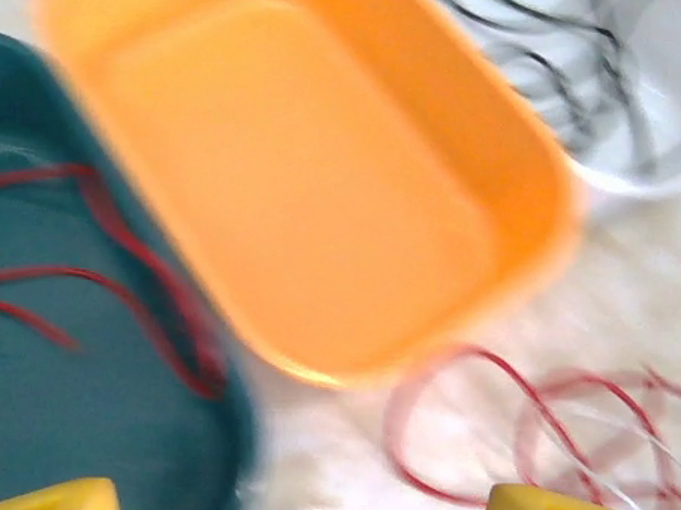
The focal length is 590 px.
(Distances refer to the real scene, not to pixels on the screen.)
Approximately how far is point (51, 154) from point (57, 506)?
0.797 ft

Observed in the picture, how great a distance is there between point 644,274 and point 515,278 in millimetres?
130

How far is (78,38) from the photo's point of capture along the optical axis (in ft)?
0.92

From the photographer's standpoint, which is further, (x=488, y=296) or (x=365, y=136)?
(x=365, y=136)

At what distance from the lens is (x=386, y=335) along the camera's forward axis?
0.28 meters

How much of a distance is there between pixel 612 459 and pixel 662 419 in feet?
0.12

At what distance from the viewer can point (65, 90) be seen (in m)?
0.23

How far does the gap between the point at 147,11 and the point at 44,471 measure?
0.24m

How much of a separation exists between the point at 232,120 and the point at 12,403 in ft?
0.58

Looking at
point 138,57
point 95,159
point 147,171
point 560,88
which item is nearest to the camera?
point 95,159

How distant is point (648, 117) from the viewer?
37.2 centimetres

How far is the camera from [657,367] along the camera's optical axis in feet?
1.02

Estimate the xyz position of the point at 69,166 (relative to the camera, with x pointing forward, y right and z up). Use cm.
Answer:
(27.8, -13.1, 4.3)

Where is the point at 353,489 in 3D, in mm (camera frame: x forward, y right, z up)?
(258, 6, -105)

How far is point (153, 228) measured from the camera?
8.61 inches

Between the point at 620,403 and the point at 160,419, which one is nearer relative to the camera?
the point at 160,419

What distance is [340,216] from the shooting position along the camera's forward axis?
1.003ft

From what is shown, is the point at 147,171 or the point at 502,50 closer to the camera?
the point at 147,171

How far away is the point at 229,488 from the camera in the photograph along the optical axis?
0.23 meters

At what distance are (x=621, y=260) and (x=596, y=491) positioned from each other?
0.412 ft

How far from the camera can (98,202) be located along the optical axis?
269 mm

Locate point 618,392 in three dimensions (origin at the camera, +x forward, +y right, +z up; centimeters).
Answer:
(30.1, 13.9, -7.0)

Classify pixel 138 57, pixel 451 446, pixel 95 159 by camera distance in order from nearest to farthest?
pixel 95 159
pixel 451 446
pixel 138 57
